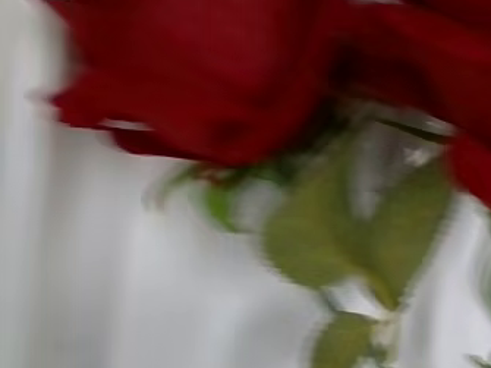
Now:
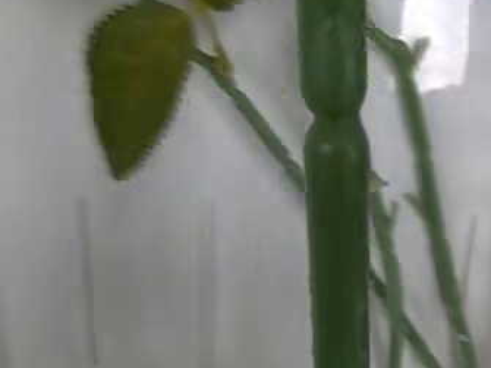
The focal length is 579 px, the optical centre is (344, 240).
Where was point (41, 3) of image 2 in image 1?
[203, 252]
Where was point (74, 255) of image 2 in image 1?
out of view
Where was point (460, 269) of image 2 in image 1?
out of view
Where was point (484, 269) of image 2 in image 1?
out of view
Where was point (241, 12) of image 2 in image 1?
hidden
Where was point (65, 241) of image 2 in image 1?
out of view
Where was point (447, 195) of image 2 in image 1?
out of view
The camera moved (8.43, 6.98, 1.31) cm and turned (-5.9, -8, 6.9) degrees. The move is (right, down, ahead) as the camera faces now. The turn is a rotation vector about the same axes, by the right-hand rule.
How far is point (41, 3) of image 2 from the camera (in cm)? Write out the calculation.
Same point in image 1: (203, 252)
Lens distortion: small
With the camera's turn undone = (203, 252) rotated by (5.9, 8, -6.9) degrees = (285, 204)
Parallax in x = 285 - 41 = 244 px
Pixels from centre = 285 - 344 = -59 px
Depth = (focal length * move right - pixels from centre * move ahead) / parallax = (579 * 8.43 - (-59) * 1.31) / 244 = (4880.97 - (-77.29)) / 244 = 4958.26 / 244 = 20.3 cm
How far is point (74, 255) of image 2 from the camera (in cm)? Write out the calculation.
Same point in image 1: out of view, so can't triangulate
Depth by eye ≈ 22.9 cm
